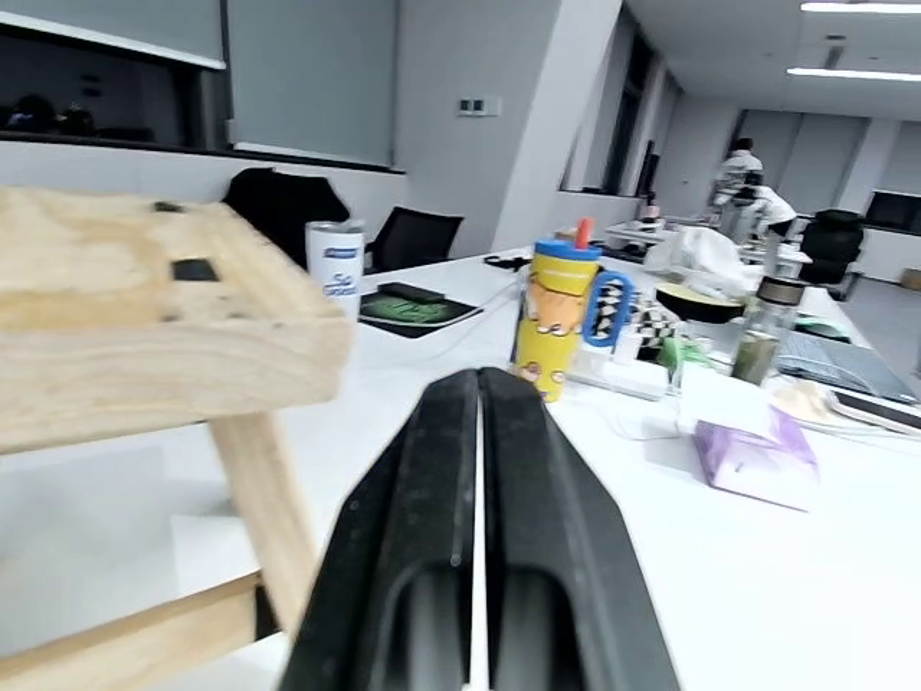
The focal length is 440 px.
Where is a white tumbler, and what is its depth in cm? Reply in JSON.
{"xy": [334, 244], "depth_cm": 67.7}
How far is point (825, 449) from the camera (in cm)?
57.2
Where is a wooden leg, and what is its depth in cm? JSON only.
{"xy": [256, 467], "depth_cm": 15.3}
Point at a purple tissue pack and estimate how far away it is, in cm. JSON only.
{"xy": [774, 468], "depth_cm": 44.1}
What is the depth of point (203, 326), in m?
0.101
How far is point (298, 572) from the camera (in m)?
0.170
